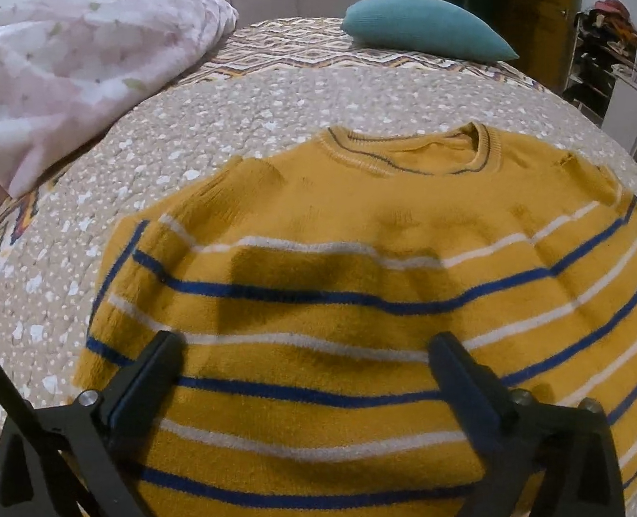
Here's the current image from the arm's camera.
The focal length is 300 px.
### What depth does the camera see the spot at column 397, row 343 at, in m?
The camera is 0.105 metres from the spot at column 397, row 343.

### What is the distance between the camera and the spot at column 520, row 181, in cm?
It's 17.5 centimetres away.

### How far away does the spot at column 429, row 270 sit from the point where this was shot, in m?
I'd say 0.122 metres.

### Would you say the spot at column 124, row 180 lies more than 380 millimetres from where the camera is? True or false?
false

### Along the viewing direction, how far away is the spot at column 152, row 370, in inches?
The depth is 3.1 inches.

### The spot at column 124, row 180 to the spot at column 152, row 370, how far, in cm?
I get 20.4 centimetres.

